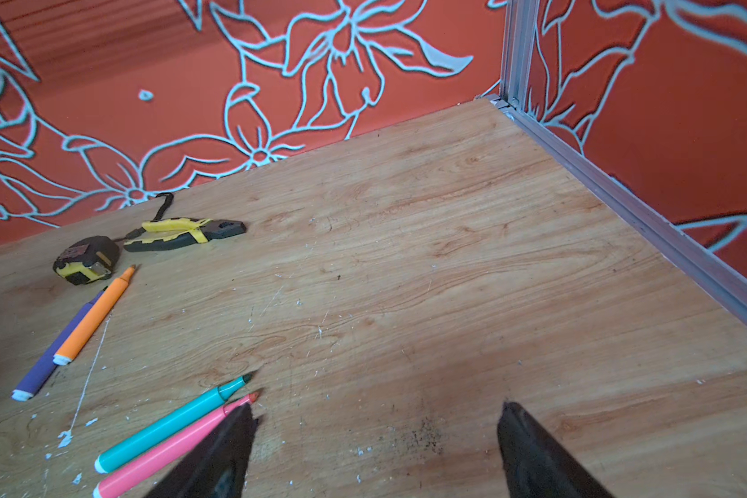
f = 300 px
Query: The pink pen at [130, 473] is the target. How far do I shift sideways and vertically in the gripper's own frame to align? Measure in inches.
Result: To center the pink pen at [130, 473] on the tool axis, the gripper moves 7.0 in left and 6.0 in down.
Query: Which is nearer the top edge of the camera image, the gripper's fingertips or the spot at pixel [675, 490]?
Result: The gripper's fingertips are nearer the top of the camera image than the spot at pixel [675, 490].
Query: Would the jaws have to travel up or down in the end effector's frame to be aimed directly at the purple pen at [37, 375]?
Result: In the tool frame, pointing straight at the purple pen at [37, 375] requires the gripper to move down.
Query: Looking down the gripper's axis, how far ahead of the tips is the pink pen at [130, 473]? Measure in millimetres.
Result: The along-axis distance from the fingertips to the pink pen at [130, 473] works out to 68 mm.
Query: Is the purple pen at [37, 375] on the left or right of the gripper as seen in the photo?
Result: In this image, the purple pen at [37, 375] sits on the gripper's left.
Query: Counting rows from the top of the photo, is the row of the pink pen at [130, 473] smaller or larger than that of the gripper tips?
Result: The row number is larger for the pink pen at [130, 473].
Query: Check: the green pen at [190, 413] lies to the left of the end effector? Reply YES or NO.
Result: YES
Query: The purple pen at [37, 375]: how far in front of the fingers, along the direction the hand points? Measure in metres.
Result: The approach depth from the fingertips to the purple pen at [37, 375] is about 0.157 m.
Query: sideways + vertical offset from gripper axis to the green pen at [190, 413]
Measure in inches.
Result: To line the gripper up with the green pen at [190, 413] in its own frame, it should move 5.8 in left and 5.3 in down.
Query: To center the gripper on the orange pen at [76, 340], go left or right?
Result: From the hand's current position, the orange pen at [76, 340] is to the left.
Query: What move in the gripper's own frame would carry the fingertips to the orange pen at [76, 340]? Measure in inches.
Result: The fingertips will meet the orange pen at [76, 340] after a gripper-frame move of 12.6 in left, 5.6 in down and 7.4 in forward.
